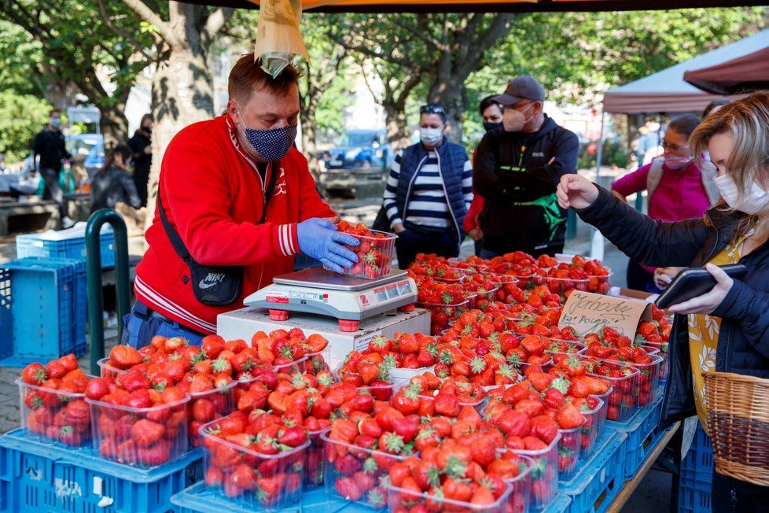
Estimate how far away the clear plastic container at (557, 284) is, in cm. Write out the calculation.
Endpoints: (534, 283), (587, 286)
True span ≈ 32.2 cm
Apparent span = √((587 − 534)² + (286 − 283)²) = 53 px
Focal length ≈ 720 px
Depth = focal length × true span / apparent span = 720 × 32.2 / 53 = 437.4 cm
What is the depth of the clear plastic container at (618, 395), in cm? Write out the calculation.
Endpoints: (614, 363), (614, 421)
True span ≈ 21.8 cm
Apparent span = 421 − 363 = 58 px
Depth = focal length × true span / apparent span = 720 × 21.8 / 58 = 270.6 cm
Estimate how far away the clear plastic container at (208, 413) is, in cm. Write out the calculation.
Endpoints: (236, 383), (191, 446)
True span ≈ 22.8 cm
Apparent span = √((236 − 191)² + (446 − 383)²) = 77 px
Depth = focal length × true span / apparent span = 720 × 22.8 / 77 = 213.2 cm
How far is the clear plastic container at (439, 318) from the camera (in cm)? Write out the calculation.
Endpoints: (416, 306), (468, 305)
True span ≈ 26.1 cm
Apparent span = √((468 − 416)² + (306 − 305)²) = 52 px
Depth = focal length × true span / apparent span = 720 × 26.1 / 52 = 361.4 cm
